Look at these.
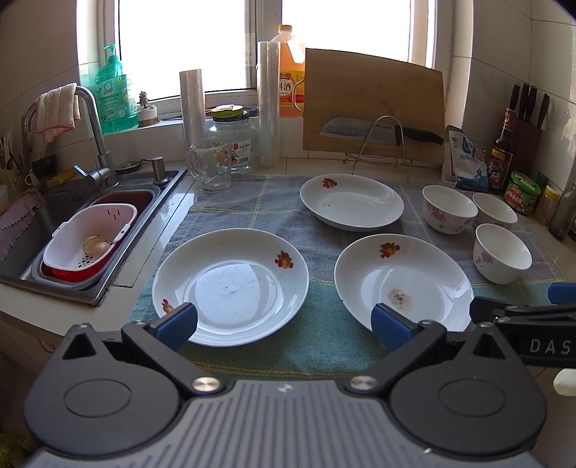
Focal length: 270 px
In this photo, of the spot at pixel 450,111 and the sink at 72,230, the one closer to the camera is the sink at 72,230.
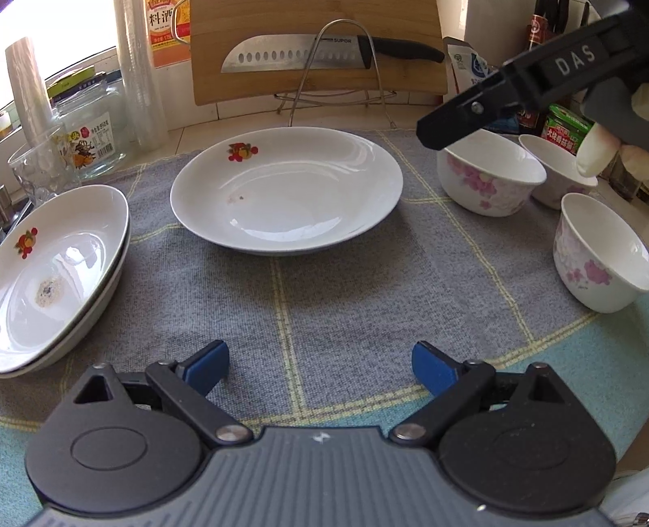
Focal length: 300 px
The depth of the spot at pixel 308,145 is 28 centimeters.
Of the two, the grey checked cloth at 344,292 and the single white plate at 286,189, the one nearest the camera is the grey checked cloth.
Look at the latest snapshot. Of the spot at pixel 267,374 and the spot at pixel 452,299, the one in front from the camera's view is the spot at pixel 267,374.
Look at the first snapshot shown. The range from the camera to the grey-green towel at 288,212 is 44 centimeters.
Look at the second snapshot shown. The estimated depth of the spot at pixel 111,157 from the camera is 30 centimeters.
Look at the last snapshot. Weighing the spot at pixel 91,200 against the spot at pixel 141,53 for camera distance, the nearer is the spot at pixel 91,200.
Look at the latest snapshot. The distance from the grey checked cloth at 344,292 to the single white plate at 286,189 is 12 centimeters.
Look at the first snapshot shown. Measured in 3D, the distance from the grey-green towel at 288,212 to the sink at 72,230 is 47 centimeters.
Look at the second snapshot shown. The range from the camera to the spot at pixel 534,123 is 40 centimeters.
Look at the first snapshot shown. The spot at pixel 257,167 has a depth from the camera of 61 centimeters.
